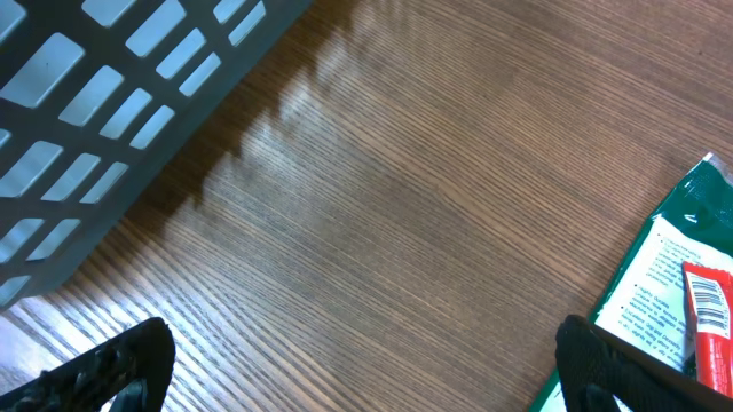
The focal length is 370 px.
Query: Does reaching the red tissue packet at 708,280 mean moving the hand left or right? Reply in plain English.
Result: The lateral correction needed for the red tissue packet at 708,280 is to the right.
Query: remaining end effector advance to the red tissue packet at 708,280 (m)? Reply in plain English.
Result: The axial distance from the jaws to the red tissue packet at 708,280 is 0.093 m.
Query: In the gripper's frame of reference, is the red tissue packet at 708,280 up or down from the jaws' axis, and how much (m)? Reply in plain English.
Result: The gripper's vertical error to the red tissue packet at 708,280, expressed in its own frame, is 0.053 m down.
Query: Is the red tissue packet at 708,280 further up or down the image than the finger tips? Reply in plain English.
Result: In the image, the red tissue packet at 708,280 appears further up.
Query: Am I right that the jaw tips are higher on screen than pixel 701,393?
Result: Yes.
